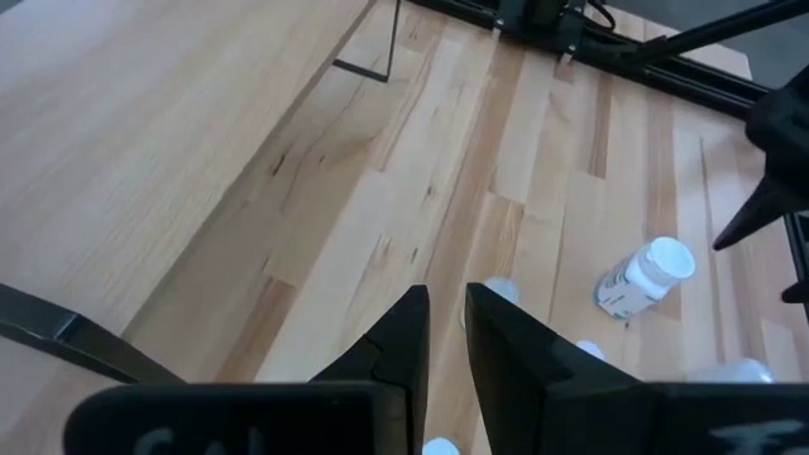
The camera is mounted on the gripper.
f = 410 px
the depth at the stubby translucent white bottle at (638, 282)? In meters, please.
0.346 m
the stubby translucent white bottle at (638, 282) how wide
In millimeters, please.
44 mm
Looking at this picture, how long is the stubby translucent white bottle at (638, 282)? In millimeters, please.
90 mm
